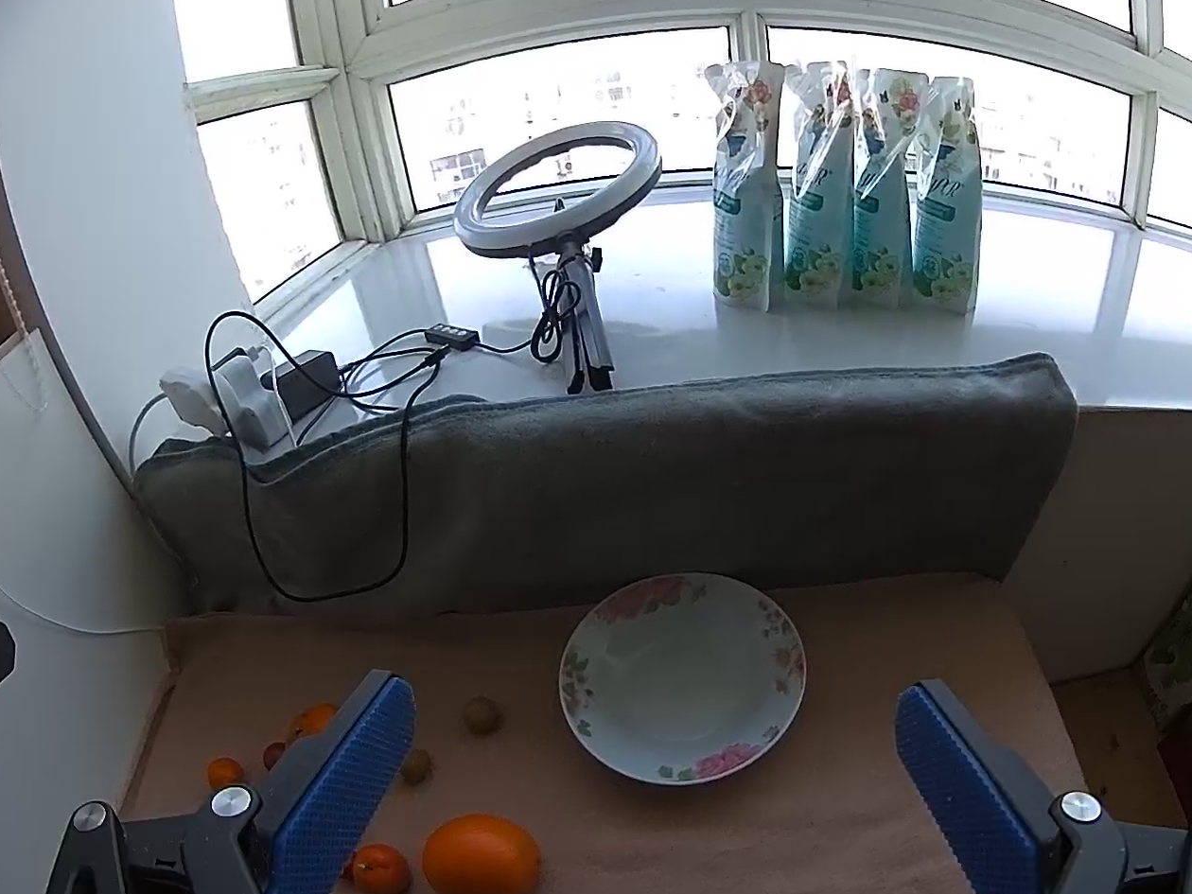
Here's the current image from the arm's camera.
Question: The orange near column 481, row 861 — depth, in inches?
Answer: 11.4 in

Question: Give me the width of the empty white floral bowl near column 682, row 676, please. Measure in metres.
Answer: 0.177 m

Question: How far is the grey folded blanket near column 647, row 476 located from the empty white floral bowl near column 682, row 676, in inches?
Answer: 6.2 in

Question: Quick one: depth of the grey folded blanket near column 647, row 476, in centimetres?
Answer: 38.0 cm

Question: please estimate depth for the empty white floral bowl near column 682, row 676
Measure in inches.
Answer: 16.8 in

